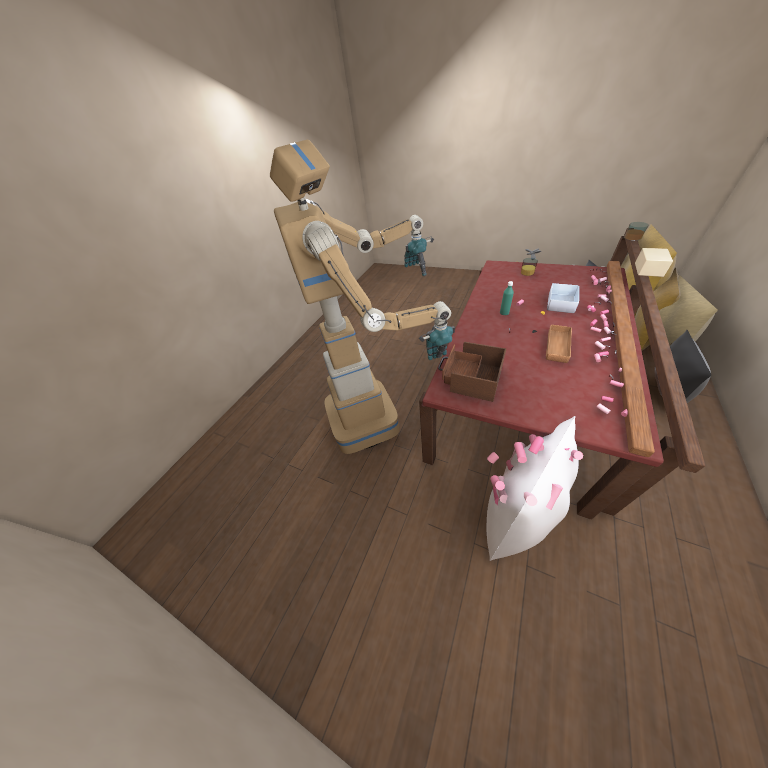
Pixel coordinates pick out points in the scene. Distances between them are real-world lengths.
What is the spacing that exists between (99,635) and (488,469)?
6.569ft

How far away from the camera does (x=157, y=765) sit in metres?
0.67

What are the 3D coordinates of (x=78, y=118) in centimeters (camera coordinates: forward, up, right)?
(144.2, 136.1, -156.6)

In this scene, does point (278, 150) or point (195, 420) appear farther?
point (195, 420)

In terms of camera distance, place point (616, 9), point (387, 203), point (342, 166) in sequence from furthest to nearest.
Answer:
point (387, 203), point (342, 166), point (616, 9)

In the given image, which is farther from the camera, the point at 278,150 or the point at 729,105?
the point at 729,105

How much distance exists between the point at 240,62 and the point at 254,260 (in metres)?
1.34

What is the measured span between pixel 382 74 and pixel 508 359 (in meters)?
3.42

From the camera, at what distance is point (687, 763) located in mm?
1054

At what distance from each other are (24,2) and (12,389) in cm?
174.5

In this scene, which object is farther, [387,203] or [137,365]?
[387,203]

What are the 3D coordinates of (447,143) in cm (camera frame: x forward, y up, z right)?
(308.7, 264.0, 69.7)

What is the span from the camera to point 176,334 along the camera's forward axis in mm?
2091

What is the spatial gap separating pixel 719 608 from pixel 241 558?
2497 mm

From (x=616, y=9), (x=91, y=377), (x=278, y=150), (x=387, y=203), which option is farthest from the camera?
(x=387, y=203)

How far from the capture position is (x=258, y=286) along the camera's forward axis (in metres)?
2.64

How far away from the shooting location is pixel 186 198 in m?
1.95

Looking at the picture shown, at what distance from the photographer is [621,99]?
7.876 ft

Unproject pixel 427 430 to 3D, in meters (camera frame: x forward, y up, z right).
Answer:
(1.703, -0.282, 0.263)

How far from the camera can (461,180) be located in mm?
3267

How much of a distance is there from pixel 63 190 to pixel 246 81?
62.81 inches

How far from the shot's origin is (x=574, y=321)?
1748 mm

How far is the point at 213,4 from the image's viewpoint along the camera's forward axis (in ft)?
6.06
